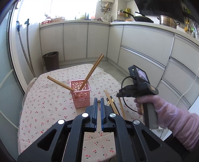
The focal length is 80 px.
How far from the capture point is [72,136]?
46 mm

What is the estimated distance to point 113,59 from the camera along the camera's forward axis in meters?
1.299

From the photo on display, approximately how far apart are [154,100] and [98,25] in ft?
4.470

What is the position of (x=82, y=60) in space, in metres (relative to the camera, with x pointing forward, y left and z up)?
(1.367, 0.324, 0.383)

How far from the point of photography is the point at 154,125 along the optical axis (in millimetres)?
139

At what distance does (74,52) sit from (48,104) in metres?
1.105

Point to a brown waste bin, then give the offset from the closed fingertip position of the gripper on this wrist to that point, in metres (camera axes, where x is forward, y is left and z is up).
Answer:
(51, 61), offset (0.742, 0.650, 0.309)

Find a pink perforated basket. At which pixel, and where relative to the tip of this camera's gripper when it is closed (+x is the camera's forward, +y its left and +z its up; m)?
(81,95), offset (0.148, 0.069, -0.018)

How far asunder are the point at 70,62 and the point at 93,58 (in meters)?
0.436

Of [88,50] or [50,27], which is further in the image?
[88,50]

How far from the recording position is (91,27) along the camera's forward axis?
3.449 ft

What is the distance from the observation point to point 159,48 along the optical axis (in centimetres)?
51.0

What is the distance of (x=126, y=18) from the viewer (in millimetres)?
1242

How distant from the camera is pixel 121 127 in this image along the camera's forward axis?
0.190 feet

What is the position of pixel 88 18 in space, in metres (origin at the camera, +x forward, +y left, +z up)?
(1.284, 0.252, 1.402)

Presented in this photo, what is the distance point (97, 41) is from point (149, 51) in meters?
0.919

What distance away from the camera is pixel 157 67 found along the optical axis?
1.923 feet

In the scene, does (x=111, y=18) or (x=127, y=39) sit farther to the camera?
(x=111, y=18)

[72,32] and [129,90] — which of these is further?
[72,32]

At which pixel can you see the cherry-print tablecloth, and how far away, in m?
(49, 99), 0.330 m
